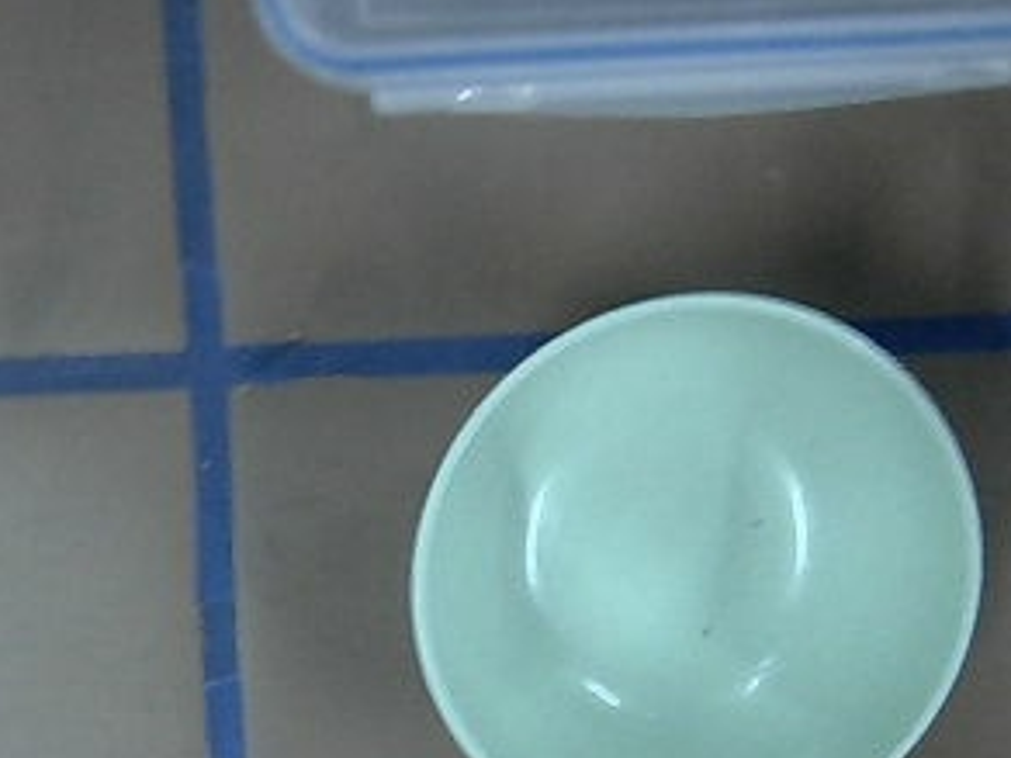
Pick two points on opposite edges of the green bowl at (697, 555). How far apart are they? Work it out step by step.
Actual size ≈ 13.5 cm
Opposite edges: (413, 574), (981, 574)
Size in pixels = 981 − 413 = 568 px
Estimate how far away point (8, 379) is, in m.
0.420
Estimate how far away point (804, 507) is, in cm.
42.6
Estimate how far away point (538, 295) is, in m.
0.423
